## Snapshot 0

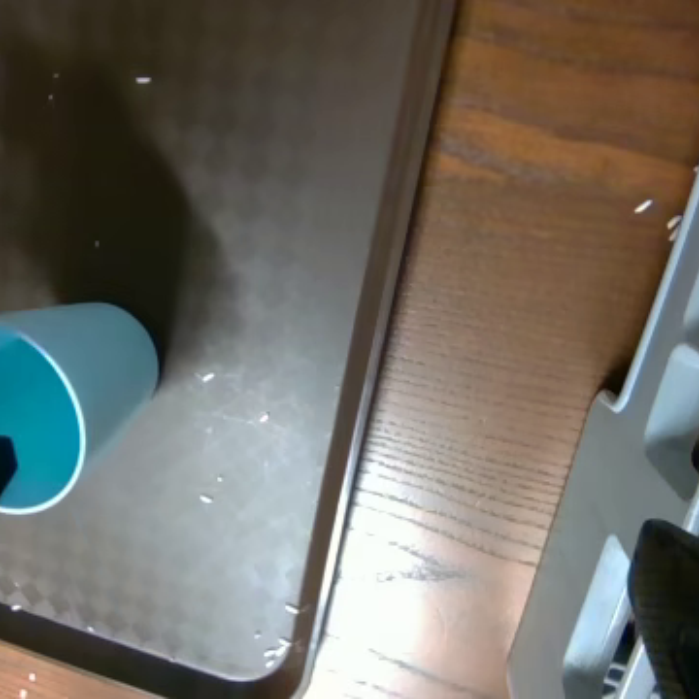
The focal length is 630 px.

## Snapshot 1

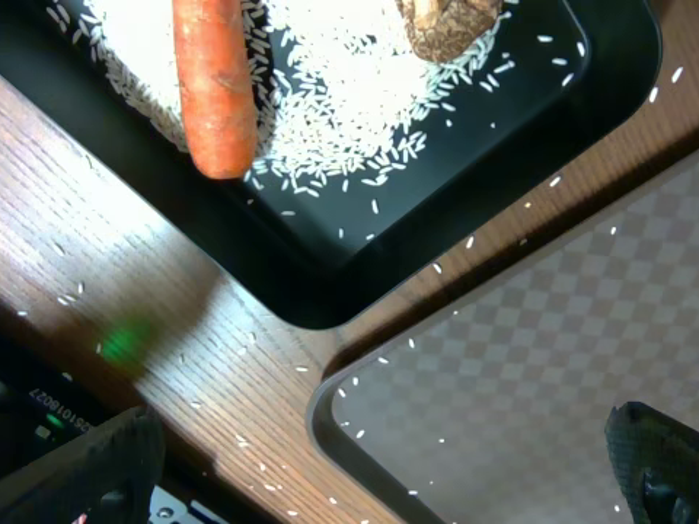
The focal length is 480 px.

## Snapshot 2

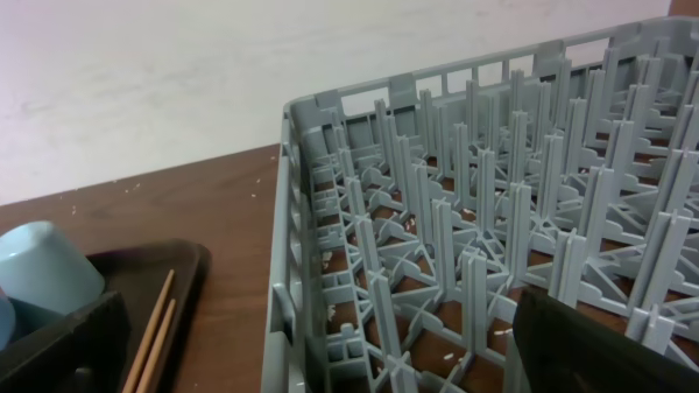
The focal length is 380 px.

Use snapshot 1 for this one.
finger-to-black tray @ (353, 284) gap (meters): 0.137
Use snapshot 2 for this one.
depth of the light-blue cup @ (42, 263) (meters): 0.336
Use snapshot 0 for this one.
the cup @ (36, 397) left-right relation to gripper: left
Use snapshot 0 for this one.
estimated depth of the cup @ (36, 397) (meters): 0.282
